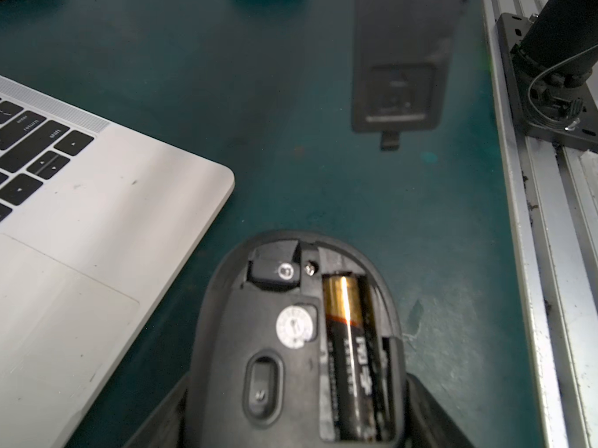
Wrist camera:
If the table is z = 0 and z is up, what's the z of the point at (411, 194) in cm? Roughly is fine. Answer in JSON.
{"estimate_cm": 0}

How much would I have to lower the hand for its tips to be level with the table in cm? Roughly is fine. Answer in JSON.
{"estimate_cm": 4}

